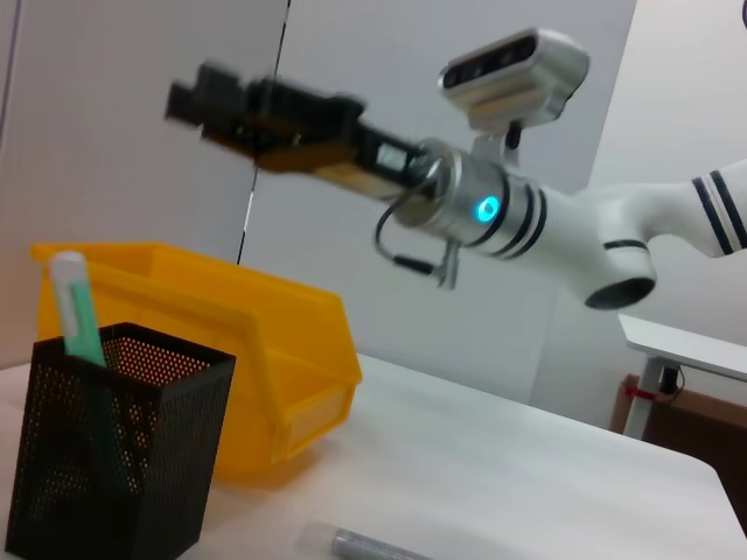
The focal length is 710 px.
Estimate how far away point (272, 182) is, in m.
0.90
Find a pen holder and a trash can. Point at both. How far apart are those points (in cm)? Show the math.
Pen holder: at (111, 448), depth ~ 33.5 cm
Trash can: at (251, 351), depth ~ 44.7 cm
Gap in the image plane ~ 5.8 cm
Depth gap = 44.7 - 33.5 = 11.2 cm
Total distance = sqrt(gap in the image plane**2 + depth gap**2) = sqrt(5.8**2 + 11.2**2) = 12.6 cm
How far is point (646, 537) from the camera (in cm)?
54.3
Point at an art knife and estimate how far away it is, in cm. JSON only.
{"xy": [74, 306], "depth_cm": 33.4}
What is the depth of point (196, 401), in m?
0.36
